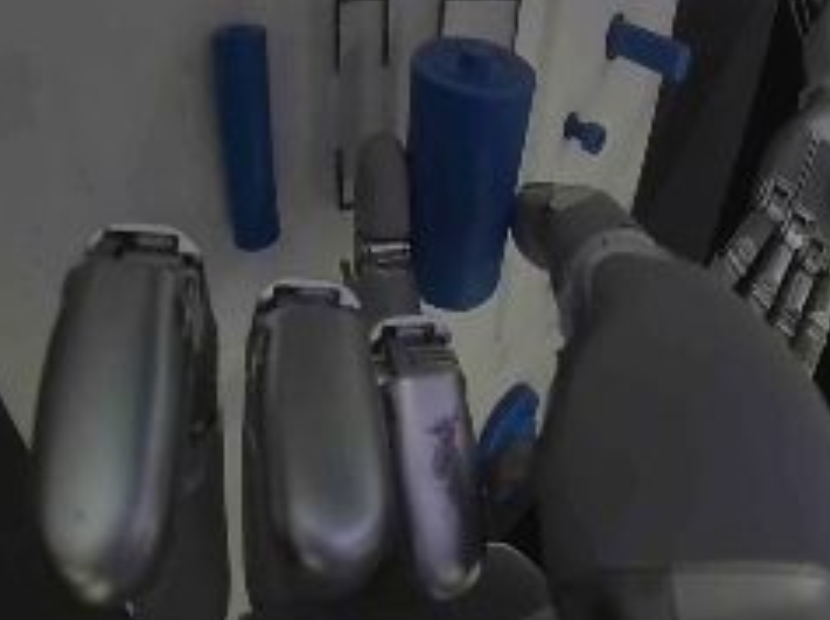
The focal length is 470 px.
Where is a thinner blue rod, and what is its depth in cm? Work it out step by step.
Position in the image: (246, 131)
Endpoints: (238, 25), (253, 249)
Span in pixels = sqrt((253 - 238)^2 + (249 - 25)^2) = 225 px
Actual span ≈ 5.2 cm
Distance = focal length * actual span / span in pixels = 470 * 5.2 / 225 = 10.9 cm
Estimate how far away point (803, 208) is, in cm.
29.1
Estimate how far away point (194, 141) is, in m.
0.113
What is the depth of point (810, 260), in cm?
28.7
